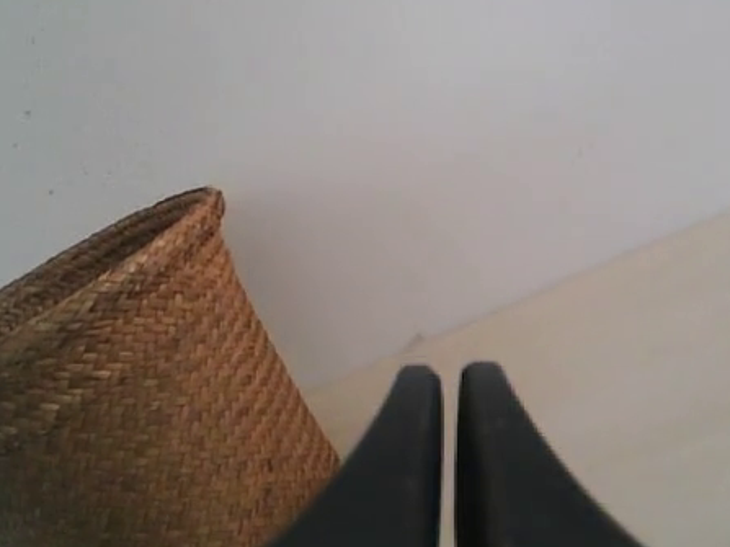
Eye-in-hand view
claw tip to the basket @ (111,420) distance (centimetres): 41.5
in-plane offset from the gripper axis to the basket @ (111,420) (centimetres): 19.4 left, then 21.1 down
